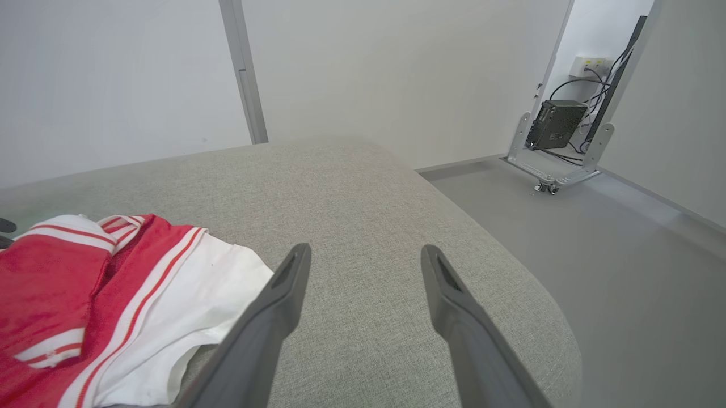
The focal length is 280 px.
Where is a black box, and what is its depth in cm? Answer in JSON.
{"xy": [552, 121], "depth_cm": 114.7}
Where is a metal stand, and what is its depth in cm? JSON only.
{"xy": [558, 176], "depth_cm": 106.0}
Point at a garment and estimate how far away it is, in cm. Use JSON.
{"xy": [84, 294], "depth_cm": 18.3}
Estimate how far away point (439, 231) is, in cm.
31.0
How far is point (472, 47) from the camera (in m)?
0.751
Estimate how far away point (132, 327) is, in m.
0.189
